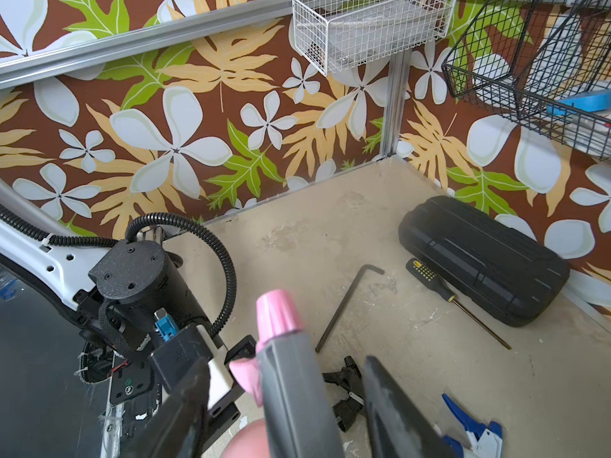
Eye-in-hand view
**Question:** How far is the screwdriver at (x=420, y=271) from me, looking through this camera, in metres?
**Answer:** roughly 0.506 m

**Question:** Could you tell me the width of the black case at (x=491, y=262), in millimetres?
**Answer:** roughly 142 mm

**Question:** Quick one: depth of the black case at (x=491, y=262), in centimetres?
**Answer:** roughly 44.7 cm

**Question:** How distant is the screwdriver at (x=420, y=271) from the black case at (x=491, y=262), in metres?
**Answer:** roughly 0.110 m

